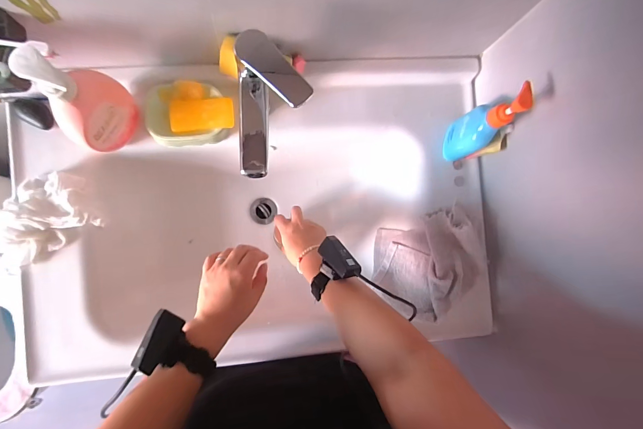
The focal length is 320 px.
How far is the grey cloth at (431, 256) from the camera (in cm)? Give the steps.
Edges: (433, 212), (432, 321)
Physical size ≈ 21.2 cm
Size in the image = √((433 − 432)² + (321 − 212)²) = 109 px
Distance from the camera = focal length × physical size ÷ size in the image = 320 × 21.2 ÷ 109 = 62.2 cm
